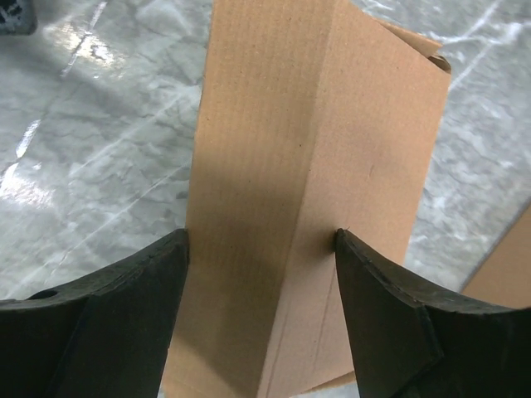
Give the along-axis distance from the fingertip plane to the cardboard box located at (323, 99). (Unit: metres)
0.023 m
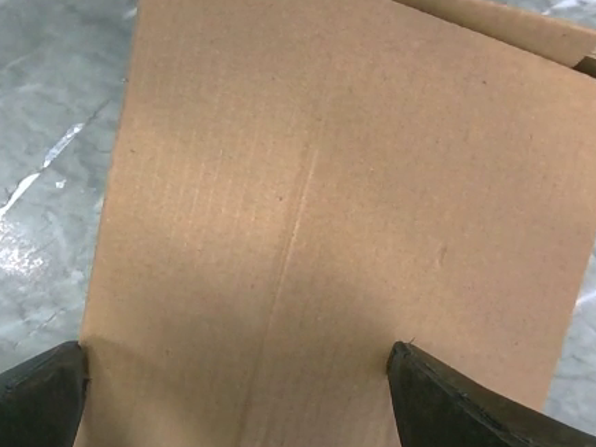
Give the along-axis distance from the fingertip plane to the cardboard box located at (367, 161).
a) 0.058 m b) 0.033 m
b)
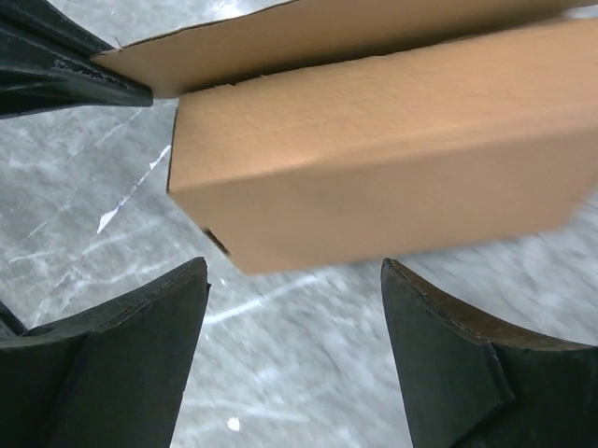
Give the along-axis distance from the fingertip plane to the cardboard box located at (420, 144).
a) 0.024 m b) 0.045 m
a)
